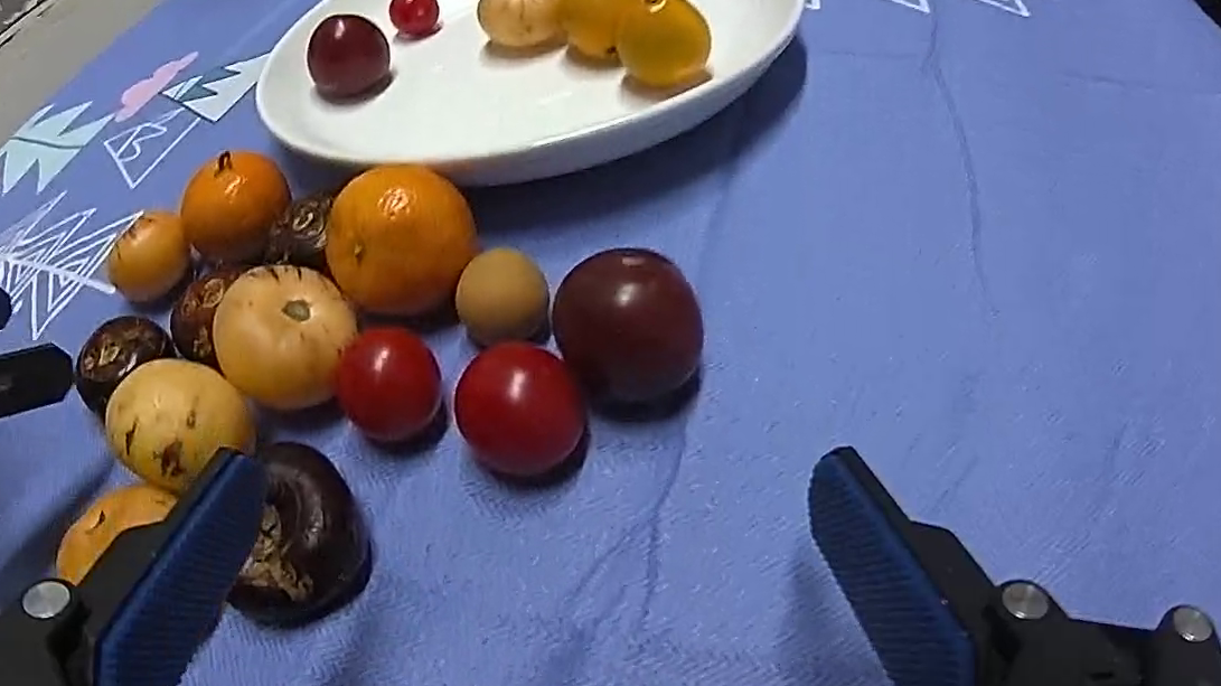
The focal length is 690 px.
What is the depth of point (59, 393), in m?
0.173
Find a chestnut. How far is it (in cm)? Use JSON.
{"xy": [303, 544], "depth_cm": 14.7}
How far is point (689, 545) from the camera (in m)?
0.147
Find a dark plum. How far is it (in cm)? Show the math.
Position in the image: (628, 326)
Opposite edges: (569, 365), (696, 294)
Size in pixels = √((696 − 569)² + (365 − 294)²) = 145 px
Real size ≈ 3.5 cm
Depth = focal length × real size / size in pixels = 690 × 3.5 / 145 = 16.7 cm
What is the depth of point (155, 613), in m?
0.071
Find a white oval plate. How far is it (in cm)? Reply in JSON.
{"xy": [734, 80], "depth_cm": 21.8}
